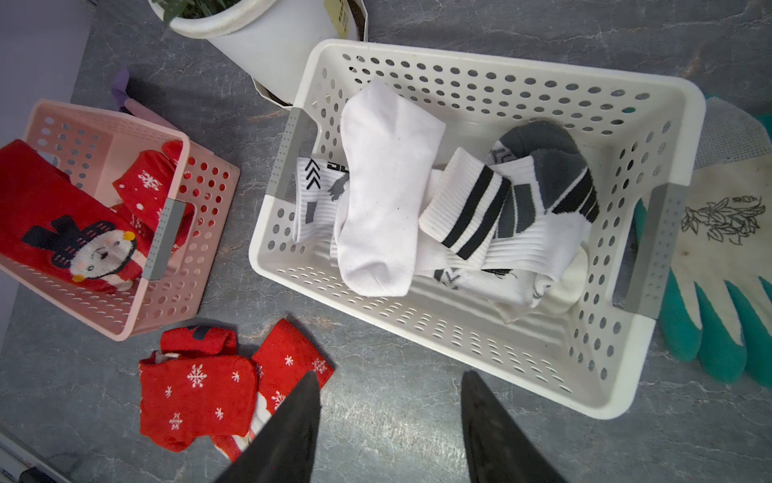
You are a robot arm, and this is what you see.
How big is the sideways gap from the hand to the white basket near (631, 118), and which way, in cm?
Right 18.4 centimeters
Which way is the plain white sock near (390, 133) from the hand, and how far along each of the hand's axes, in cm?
Right 0.0 centimeters; up 5.7 centimeters; forward 18.2 centimeters
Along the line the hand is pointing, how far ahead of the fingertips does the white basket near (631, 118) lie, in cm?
16.1 centimeters
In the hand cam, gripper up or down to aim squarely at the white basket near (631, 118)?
Up
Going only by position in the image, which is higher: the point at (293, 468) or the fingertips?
The fingertips
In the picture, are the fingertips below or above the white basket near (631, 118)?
Below
